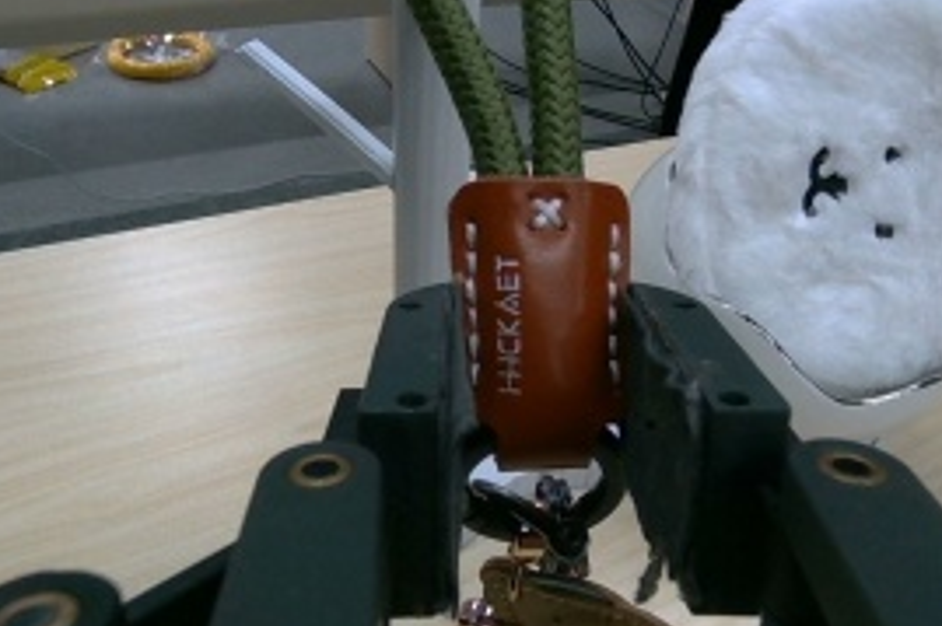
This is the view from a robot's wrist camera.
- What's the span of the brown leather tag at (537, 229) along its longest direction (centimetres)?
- 3.4 cm.
